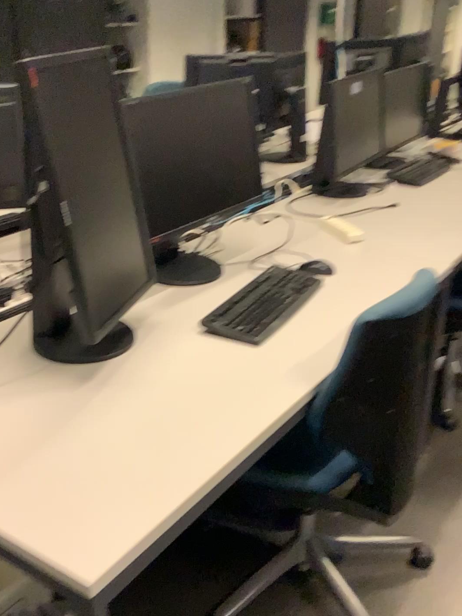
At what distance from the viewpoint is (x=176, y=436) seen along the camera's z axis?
1298 mm

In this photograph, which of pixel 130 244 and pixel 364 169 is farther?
pixel 364 169

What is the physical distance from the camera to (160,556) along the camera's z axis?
76.7 inches

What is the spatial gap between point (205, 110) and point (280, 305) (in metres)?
0.60

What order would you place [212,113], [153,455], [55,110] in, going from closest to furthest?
1. [153,455]
2. [55,110]
3. [212,113]

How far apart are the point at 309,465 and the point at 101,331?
61 centimetres

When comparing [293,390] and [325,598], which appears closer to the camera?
[293,390]

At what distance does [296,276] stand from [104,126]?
753 mm

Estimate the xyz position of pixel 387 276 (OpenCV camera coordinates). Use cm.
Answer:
(48, -10, 212)

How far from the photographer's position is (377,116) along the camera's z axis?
3.29m

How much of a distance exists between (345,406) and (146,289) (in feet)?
2.28

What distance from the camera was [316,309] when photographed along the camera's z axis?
6.13 ft

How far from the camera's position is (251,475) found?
169 centimetres

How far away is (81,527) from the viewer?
106 cm

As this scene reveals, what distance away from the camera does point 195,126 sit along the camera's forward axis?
1.95m

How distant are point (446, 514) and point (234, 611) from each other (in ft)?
2.65

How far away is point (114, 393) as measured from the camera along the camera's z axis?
144 cm

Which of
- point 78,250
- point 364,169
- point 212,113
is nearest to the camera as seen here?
point 78,250

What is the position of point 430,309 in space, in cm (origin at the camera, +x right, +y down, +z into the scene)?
(44, 0, 154)

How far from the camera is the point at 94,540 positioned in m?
1.03

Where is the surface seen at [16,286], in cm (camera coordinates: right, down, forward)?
(-62, -6, 199)

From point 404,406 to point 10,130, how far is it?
1.32m
